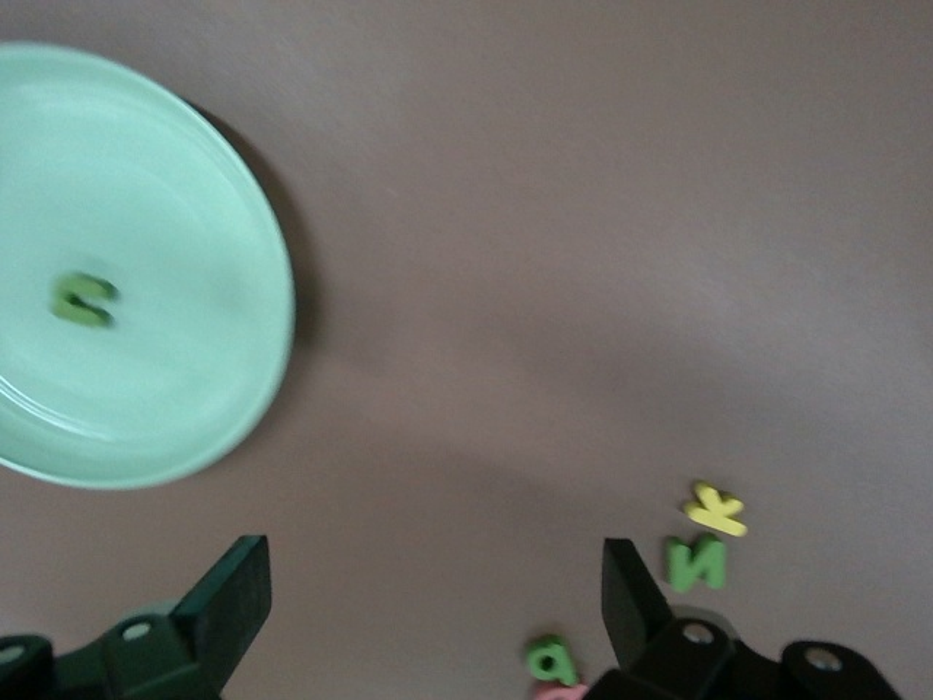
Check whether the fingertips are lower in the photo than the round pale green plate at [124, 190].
Yes.

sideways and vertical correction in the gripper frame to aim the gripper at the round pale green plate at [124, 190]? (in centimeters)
To line the gripper up with the round pale green plate at [124, 190] in its own frame, it should move 15.4 cm left and 13.1 cm up.

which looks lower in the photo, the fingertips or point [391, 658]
In the photo, point [391, 658] appears lower than the fingertips.

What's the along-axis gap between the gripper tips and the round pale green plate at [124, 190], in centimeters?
In the gripper's forward direction, the gap from the tips to the round pale green plate at [124, 190] measures 11.2 cm.

